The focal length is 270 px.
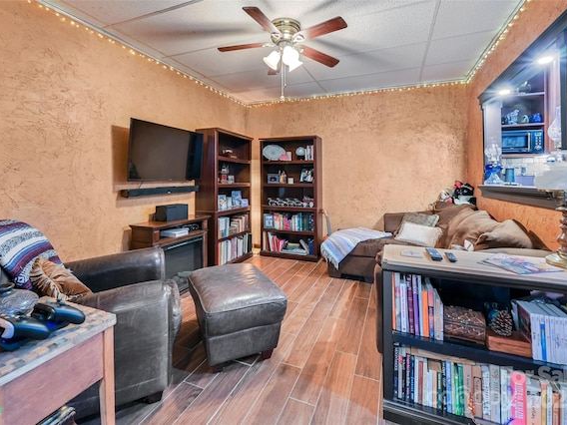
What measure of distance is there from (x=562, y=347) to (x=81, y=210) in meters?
3.22

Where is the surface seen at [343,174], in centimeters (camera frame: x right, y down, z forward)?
(96, -61, 435)

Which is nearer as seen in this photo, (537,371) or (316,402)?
(537,371)

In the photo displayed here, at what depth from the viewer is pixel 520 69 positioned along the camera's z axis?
84.6 inches

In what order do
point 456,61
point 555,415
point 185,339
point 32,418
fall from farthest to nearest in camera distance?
point 456,61, point 185,339, point 555,415, point 32,418

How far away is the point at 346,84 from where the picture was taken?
3.87 m

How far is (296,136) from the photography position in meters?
4.34

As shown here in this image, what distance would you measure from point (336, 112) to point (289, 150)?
943 mm

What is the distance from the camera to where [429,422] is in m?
1.32

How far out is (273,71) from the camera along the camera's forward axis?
2746 mm

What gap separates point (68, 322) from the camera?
33.3 inches

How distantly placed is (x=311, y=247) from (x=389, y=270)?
2814 mm

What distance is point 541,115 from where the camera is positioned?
3043 mm

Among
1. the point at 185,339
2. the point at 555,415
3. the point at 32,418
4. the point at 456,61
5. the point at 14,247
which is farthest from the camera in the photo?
the point at 456,61

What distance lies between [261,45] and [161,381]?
2.59m

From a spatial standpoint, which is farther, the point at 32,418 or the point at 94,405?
the point at 94,405

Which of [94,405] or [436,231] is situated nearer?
[94,405]

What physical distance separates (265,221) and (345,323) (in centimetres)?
239

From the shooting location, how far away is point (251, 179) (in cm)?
459

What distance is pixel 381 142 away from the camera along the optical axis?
410cm

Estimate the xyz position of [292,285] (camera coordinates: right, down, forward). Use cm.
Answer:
(11, 86, 320)

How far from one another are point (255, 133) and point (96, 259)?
3505 millimetres

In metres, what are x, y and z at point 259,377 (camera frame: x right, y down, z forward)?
(-0.15, 1.03, 1.71)
